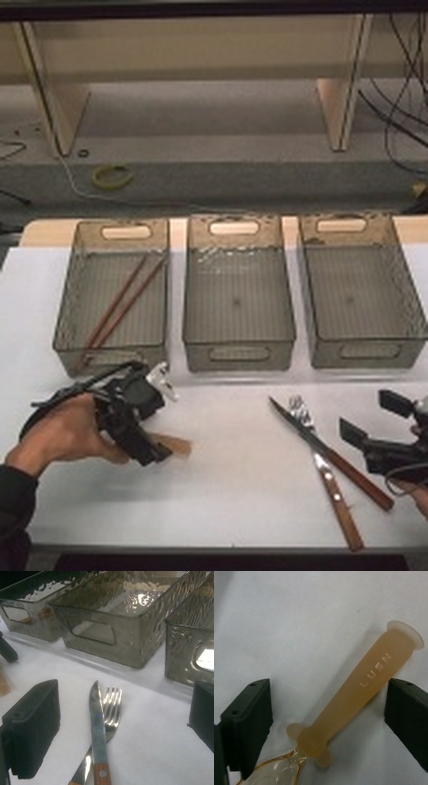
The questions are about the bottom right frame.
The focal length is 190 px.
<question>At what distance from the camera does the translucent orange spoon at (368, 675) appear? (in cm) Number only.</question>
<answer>10.1</answer>
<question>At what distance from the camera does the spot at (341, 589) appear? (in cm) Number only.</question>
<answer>10.8</answer>
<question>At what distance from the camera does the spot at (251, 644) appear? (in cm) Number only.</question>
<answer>10.4</answer>
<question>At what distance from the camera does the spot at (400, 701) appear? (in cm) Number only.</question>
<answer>8.1</answer>
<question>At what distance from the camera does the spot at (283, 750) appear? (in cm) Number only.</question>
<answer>10.2</answer>
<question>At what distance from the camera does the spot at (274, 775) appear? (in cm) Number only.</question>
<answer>9.9</answer>
